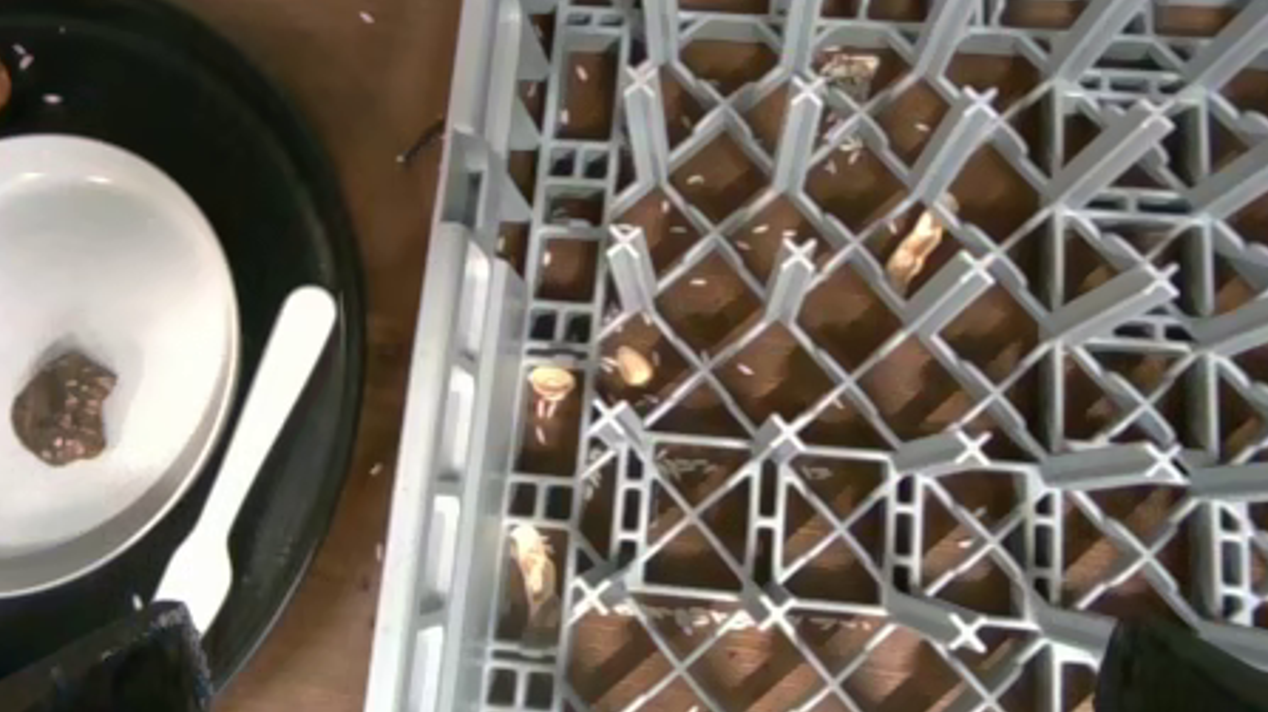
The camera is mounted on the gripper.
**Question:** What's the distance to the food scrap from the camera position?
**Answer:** Roughly 36.1cm from the viewpoint.

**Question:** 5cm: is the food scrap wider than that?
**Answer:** no

